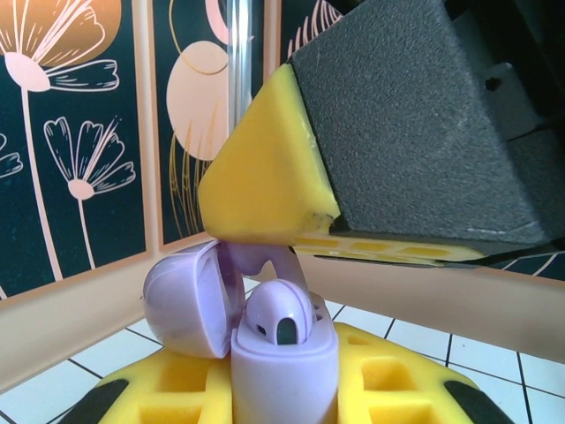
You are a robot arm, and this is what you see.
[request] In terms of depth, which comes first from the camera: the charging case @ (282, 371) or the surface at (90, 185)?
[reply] charging case @ (282, 371)
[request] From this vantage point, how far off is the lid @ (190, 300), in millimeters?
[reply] 73
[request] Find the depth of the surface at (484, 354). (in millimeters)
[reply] 563
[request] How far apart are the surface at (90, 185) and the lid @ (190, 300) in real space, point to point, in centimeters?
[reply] 56.1
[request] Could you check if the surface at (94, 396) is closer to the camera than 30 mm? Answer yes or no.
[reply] no
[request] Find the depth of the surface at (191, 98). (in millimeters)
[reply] 718
